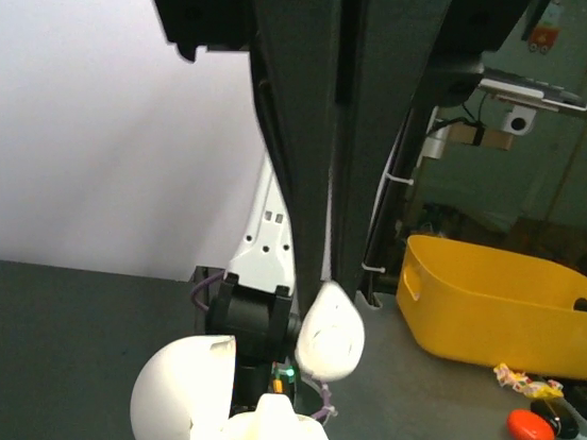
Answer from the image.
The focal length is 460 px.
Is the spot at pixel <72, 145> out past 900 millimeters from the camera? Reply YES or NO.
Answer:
NO
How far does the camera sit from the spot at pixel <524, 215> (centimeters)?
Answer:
292.7
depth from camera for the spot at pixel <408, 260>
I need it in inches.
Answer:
28.4
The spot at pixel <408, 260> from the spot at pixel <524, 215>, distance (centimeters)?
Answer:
253.6
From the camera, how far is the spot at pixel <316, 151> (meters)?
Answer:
0.108
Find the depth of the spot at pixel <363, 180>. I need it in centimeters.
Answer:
11.1
